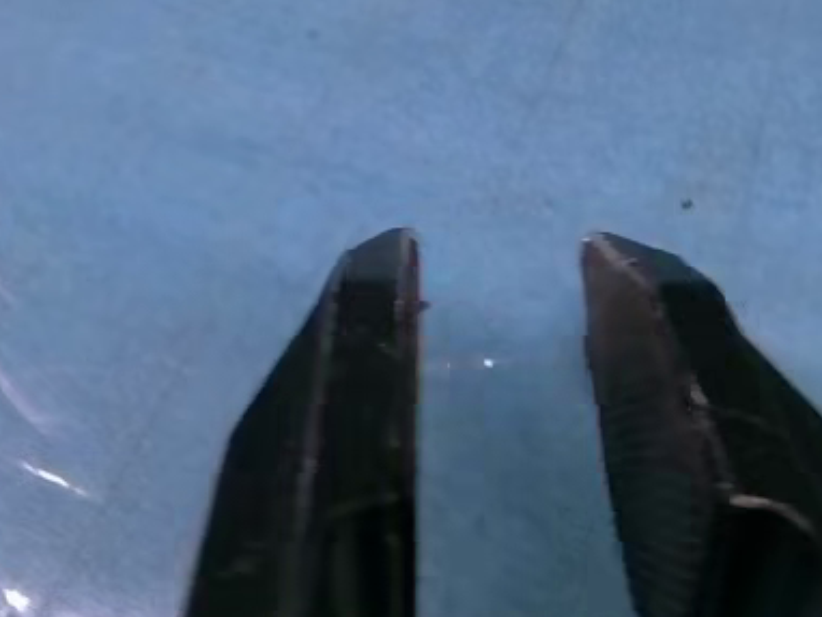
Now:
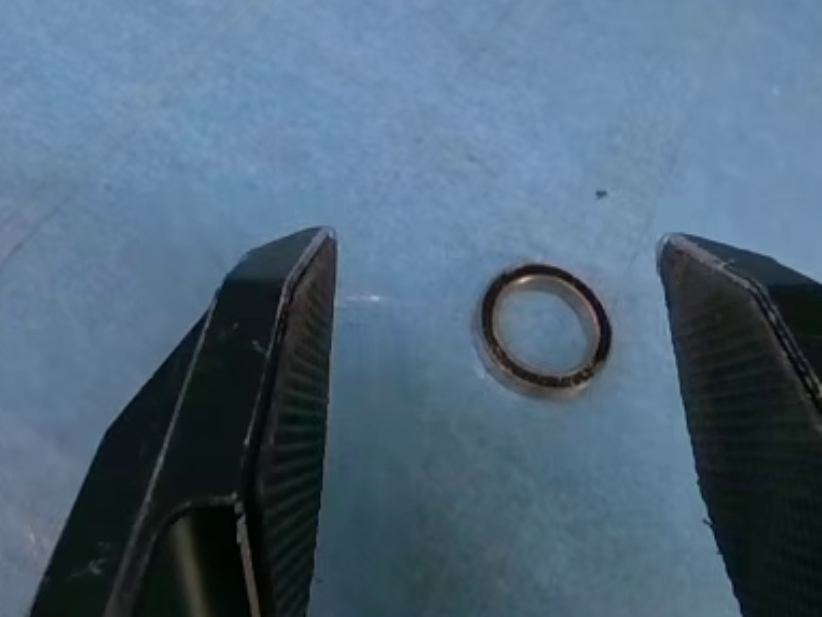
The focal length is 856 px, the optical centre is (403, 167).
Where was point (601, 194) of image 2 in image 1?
[687, 204]
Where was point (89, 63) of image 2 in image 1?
[195, 216]
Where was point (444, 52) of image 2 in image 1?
[505, 112]
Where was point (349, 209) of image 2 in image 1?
[445, 284]
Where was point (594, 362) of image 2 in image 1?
hidden
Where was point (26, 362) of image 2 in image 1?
[192, 491]
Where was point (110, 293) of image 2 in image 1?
hidden
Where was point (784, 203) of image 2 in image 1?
out of view
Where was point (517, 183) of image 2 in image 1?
[600, 217]
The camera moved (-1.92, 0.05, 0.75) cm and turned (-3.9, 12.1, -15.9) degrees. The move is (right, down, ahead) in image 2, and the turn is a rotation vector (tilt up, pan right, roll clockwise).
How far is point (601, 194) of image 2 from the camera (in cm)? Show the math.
In image 1: (687, 204)
Lens distortion: small
With the camera's turn undone = (687, 204) rotated by (3.9, -12.1, 15.9) degrees = (487, 194)
Disparity in x = 487 - 601 = -114 px
Pixels from centre = 487 - 403 = 84 px
Depth = (focal length * move right - pixels from centre * move ahead) / disparity = (856 * (-1.92) - 84 * 0.75) / (-114) = (-1643.52 - 63) / (-114) = -1706.52 / (-114) = 15.0 cm
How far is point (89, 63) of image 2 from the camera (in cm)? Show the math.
In image 1: (195, 216)
Lens distortion: small
With the camera's turn undone = (195, 216) rotated by (3.9, -12.1, 15.9) degrees = (-6, 70)
Disparity in x = -6 - 89 = -95 px
Pixels from centre = -6 - 403 = -409 px
Depth = (focal length * move right - pixels from centre * move ahead) / disparity = (856 * (-1.92) - (-409) * 0.75) / (-95) = (-1643.52 - (-306.75)) / (-95) = -1336.77 / (-95) = 14.1 cm
